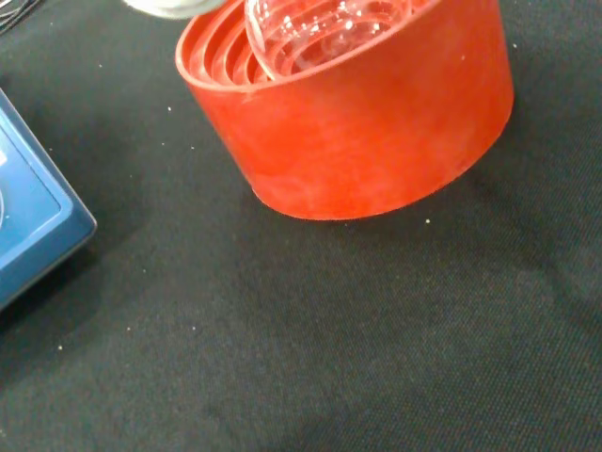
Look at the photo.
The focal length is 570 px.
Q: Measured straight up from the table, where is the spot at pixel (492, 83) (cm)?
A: ~1.8 centimetres.
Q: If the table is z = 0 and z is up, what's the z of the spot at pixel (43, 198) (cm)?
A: ~2.9 centimetres.
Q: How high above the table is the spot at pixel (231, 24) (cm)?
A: ~4.1 centimetres.
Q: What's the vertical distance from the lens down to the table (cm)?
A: ~11.9 centimetres.
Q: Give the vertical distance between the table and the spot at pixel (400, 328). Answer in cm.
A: ~0.0 centimetres.
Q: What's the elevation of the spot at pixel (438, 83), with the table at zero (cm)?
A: ~3.2 centimetres.
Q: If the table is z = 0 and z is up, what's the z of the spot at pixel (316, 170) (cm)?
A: ~2.2 centimetres.
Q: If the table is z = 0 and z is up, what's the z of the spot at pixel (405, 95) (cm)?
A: ~3.5 centimetres.
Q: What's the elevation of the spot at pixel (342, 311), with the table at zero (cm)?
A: ~0.0 centimetres.
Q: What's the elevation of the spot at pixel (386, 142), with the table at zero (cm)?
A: ~2.5 centimetres.
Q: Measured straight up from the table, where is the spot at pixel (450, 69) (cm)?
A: ~3.3 centimetres.
